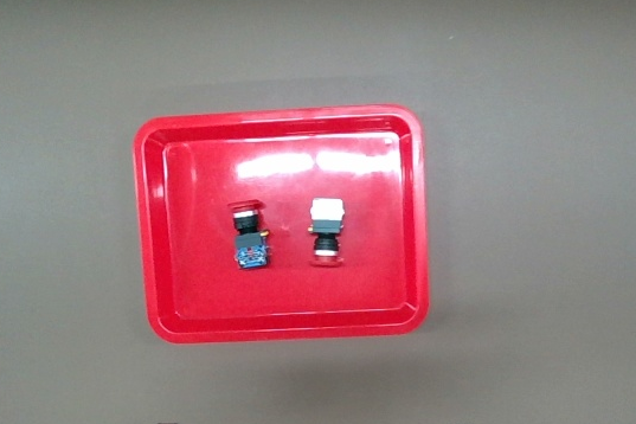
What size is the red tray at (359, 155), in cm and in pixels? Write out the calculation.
Physical size: about 33.0 cm
Edge pixels: (140, 230), (426, 217)
Apparent size = sqrt((426 - 140)^2 + (230 - 217)^2) = 286 px
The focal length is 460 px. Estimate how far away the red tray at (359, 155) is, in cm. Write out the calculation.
Distance = focal length * physical size / apparent size = 460 * 33.0 / 286 = 53.1 cm
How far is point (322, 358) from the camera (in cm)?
57.0
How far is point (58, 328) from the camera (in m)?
0.571
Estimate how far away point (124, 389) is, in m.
0.578
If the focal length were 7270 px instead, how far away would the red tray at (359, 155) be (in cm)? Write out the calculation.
Distance = focal length * physical size / apparent size = 7270 * 33.0 / 286 = 838.8 cm
